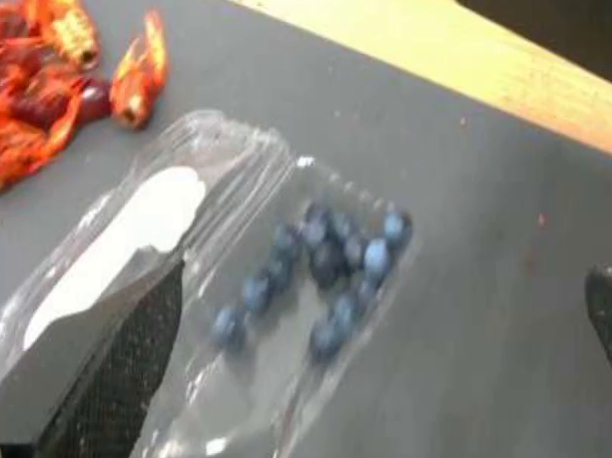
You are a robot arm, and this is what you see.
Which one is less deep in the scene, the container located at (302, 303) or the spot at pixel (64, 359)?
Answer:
the spot at pixel (64, 359)
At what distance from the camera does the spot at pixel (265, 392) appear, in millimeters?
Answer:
287 millimeters
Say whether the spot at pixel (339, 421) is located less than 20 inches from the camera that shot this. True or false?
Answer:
true
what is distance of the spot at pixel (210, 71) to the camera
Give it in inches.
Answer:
18.0 inches
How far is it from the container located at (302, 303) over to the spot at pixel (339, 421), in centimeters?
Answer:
6.8 centimeters
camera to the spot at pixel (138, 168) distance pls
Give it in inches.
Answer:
15.4 inches
